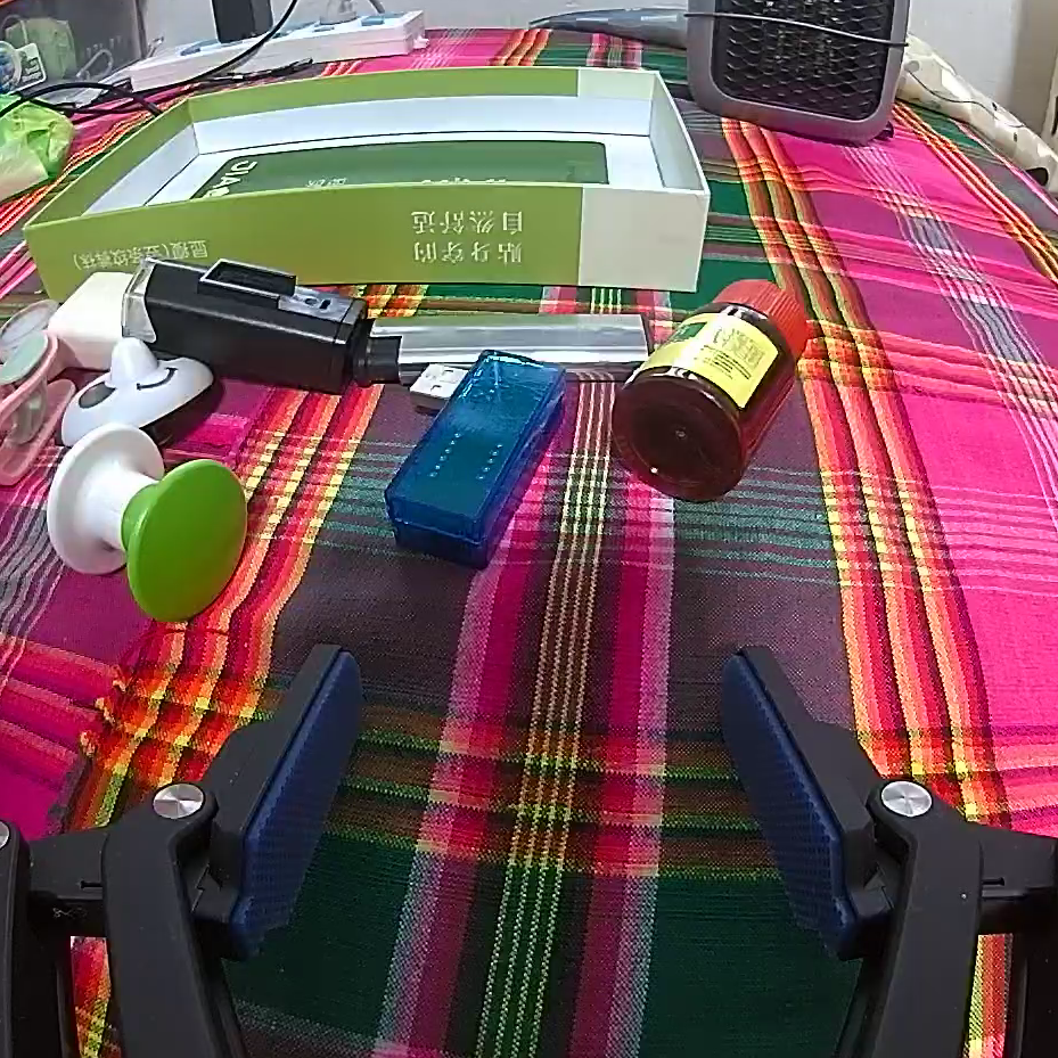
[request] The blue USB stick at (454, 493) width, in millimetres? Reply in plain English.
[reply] The blue USB stick at (454, 493) is roughly 24 millimetres across.
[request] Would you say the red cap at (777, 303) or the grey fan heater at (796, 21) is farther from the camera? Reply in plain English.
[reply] Of the red cap at (777, 303) and the grey fan heater at (796, 21), the one farther from the camera is the grey fan heater.
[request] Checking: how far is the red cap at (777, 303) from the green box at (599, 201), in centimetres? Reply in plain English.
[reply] The segment joining the red cap at (777, 303) and the green box at (599, 201) has a length of 6 centimetres.
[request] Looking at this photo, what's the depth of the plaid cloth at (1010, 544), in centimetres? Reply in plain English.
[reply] The distance between the lens and the plaid cloth at (1010, 544) is 14 centimetres.
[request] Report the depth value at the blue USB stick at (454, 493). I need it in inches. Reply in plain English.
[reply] In camera coordinates, the blue USB stick at (454, 493) has a depth of 5 inches.
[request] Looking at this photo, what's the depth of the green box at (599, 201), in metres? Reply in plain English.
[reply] From the lens, the green box at (599, 201) is about 0.19 metres away.
